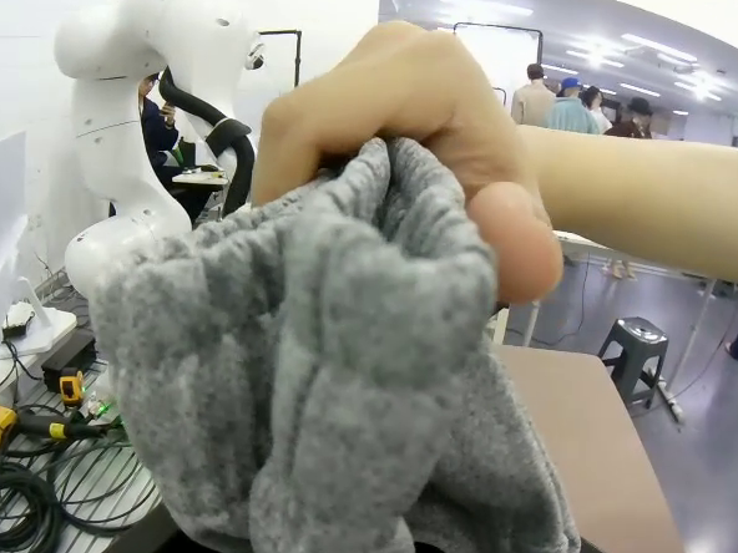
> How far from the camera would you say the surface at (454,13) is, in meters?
4.79 m
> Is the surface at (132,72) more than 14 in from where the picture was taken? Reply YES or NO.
YES
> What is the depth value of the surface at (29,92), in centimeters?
207 cm
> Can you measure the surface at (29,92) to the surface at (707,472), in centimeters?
425 cm
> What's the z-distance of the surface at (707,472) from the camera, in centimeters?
151 cm
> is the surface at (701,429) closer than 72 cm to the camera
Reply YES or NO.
NO
